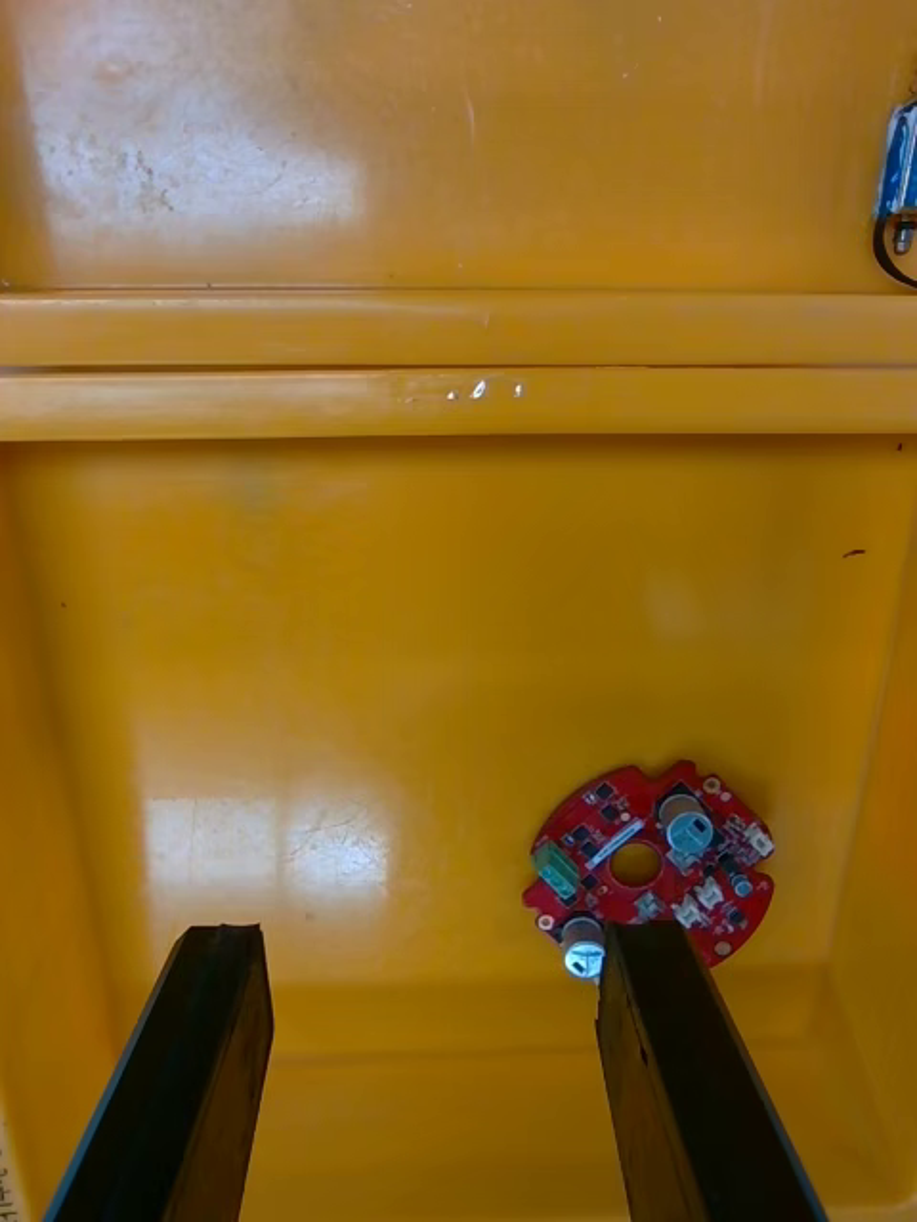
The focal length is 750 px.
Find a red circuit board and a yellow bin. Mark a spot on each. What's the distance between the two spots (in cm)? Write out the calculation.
Red circuit board: at (705, 850), depth ~ 27.7 cm
Yellow bin: at (344, 461), depth ~ 24.0 cm
Offset in the image plane ~ 18.9 cm
Depth offset = 27.7 - 24.0 = 3.7 cm
Straight-line distance = sqrt(offset in the image plane**2 + depth offset**2) = sqrt(18.9**2 + 3.7**2) = 19.3 cm
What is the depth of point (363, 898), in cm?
29.5
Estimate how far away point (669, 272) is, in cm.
22.5
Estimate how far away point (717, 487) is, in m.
0.246
